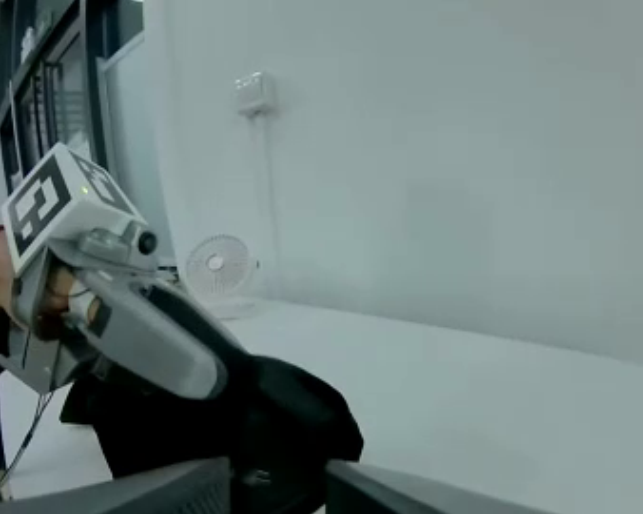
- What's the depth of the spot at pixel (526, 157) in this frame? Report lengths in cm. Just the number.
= 49.3
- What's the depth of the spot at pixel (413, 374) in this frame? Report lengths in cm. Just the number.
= 36.5
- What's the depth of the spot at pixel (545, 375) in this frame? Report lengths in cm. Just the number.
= 33.1
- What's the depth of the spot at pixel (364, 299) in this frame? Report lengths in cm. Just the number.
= 66.7
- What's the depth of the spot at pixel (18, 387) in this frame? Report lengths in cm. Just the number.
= 30.4
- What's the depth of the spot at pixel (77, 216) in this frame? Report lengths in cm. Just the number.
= 13.5
